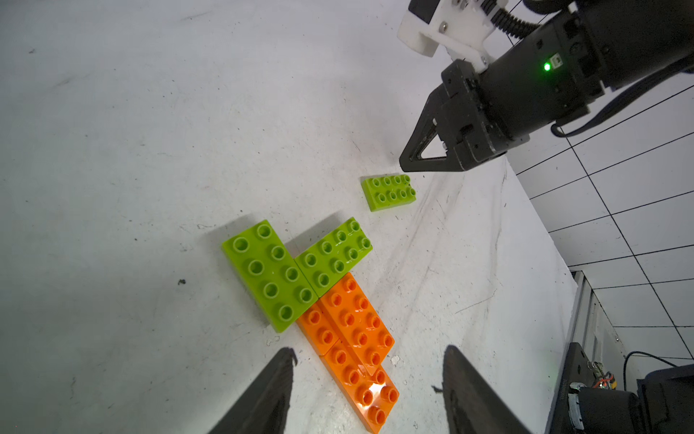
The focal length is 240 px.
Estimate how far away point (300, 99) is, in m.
0.24
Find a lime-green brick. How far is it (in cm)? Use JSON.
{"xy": [389, 192], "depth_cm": 25.6}
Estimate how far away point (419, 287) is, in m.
0.25
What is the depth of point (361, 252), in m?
0.20
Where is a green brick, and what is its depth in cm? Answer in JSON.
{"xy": [278, 285], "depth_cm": 15.5}
